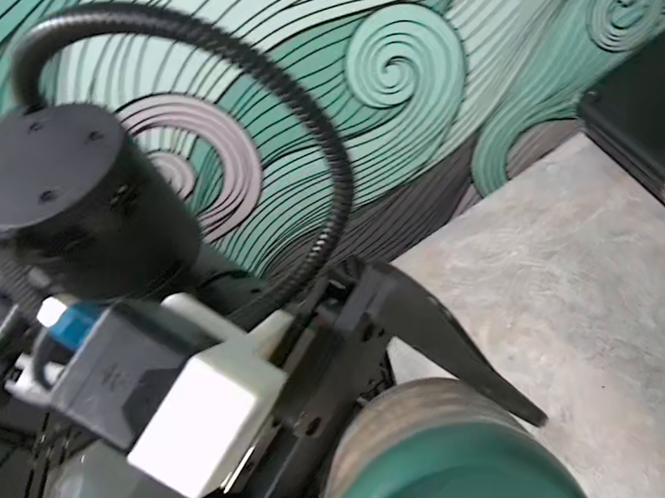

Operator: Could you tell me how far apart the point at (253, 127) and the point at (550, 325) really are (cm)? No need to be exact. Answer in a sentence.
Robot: That's roughly 39 cm.
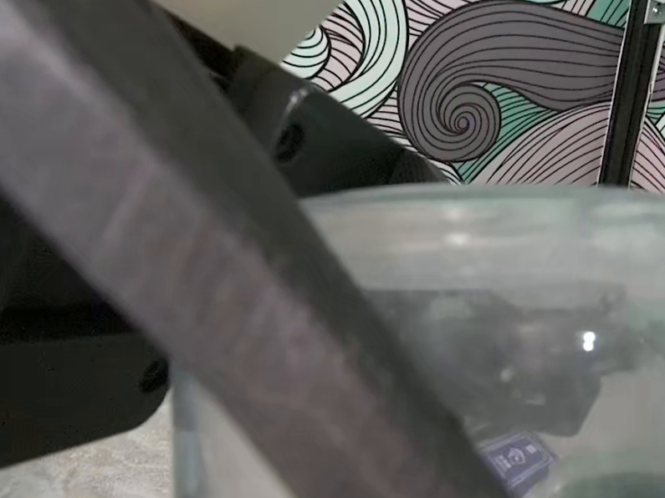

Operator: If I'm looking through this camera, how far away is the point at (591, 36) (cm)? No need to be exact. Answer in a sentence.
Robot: It's roughly 61 cm from the lens.
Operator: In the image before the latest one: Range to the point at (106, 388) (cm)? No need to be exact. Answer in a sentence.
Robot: The camera is 16 cm from the point at (106, 388).
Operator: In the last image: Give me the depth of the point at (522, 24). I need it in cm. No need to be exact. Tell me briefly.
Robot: Close to 59 cm.
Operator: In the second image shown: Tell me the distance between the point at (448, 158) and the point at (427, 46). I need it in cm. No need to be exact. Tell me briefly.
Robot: Just about 13 cm.
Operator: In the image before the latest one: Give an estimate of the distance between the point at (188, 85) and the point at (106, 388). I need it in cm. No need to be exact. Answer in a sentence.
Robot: My estimate is 54 cm.
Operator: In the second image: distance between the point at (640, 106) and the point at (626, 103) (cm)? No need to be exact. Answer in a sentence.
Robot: I'd say 2 cm.
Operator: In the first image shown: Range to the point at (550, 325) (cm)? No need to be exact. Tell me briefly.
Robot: Looks like 56 cm.
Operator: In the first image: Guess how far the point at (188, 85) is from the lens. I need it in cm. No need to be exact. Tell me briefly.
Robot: 66 cm or so.
